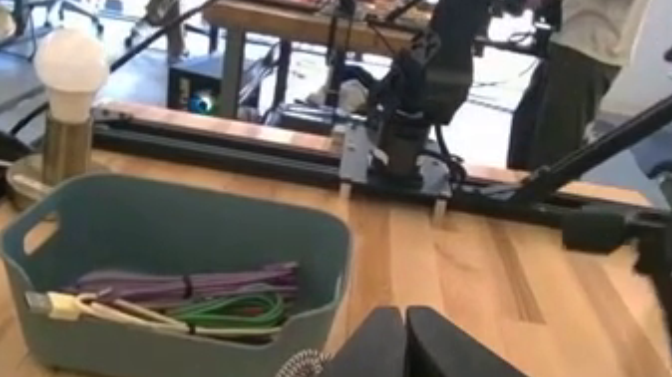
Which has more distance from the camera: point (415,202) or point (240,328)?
point (415,202)
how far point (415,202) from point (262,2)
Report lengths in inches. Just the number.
57.2
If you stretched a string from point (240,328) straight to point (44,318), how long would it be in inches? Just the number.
4.7
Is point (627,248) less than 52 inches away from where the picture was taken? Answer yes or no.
yes
